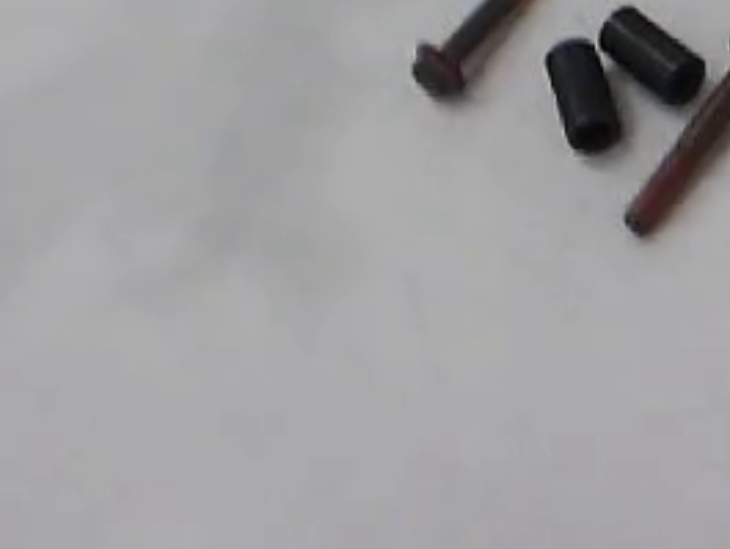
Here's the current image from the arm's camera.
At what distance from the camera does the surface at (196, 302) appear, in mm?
469 millimetres
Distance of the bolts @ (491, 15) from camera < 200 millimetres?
no
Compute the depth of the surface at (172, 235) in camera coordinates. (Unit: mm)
487 millimetres
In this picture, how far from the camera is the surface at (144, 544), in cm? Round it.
43 centimetres
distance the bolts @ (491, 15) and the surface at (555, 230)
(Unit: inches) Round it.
3 inches
